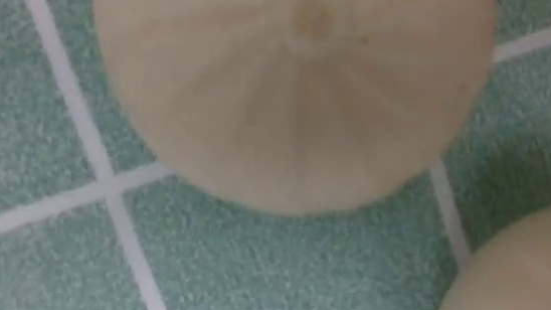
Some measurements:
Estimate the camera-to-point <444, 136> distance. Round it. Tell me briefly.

Seen from the camera, point <444, 136> lies at a depth of 0.11 m.

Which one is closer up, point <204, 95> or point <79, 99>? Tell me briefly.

Between point <204, 95> and point <79, 99>, the one that comes first in depth is point <204, 95>.

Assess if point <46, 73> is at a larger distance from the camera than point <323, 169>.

Yes

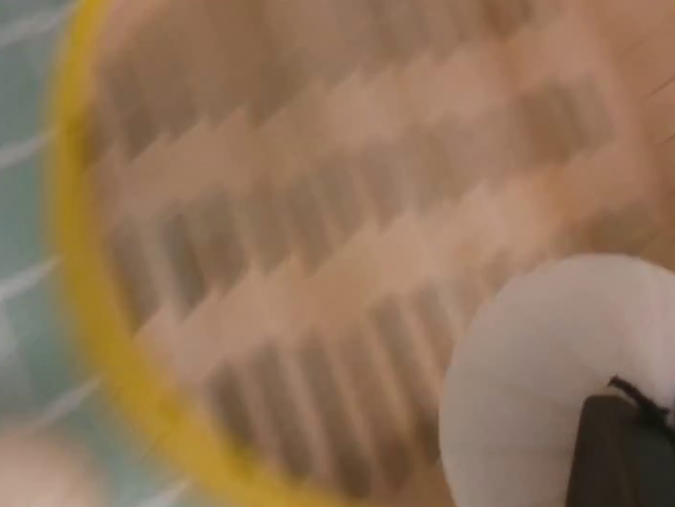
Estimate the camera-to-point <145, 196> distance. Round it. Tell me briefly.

Seen from the camera, point <145, 196> lies at a depth of 0.26 m.

